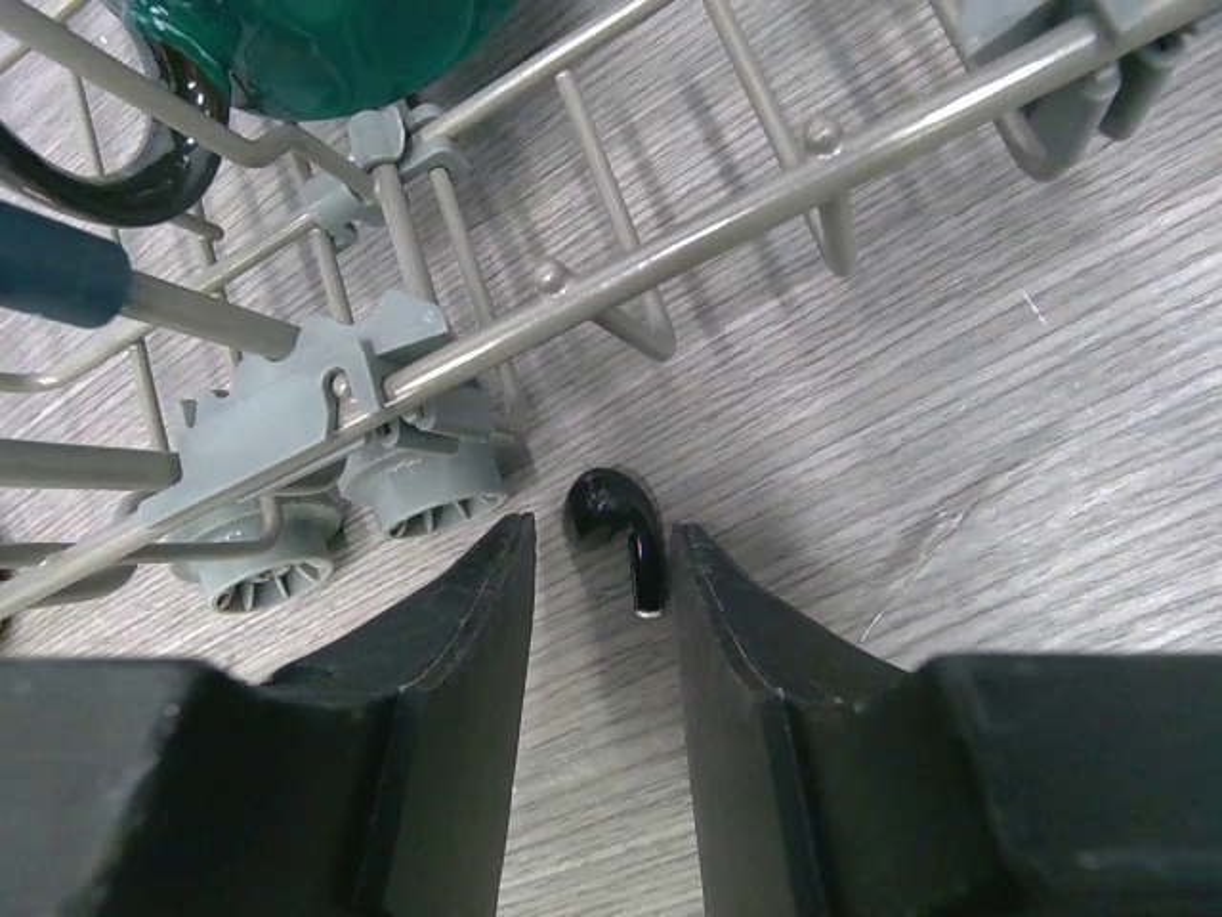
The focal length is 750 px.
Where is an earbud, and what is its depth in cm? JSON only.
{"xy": [608, 505], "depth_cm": 15.1}
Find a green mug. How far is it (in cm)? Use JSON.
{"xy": [277, 58], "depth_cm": 12.1}
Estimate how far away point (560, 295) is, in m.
0.079
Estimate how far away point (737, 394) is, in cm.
15.3
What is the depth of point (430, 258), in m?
0.181
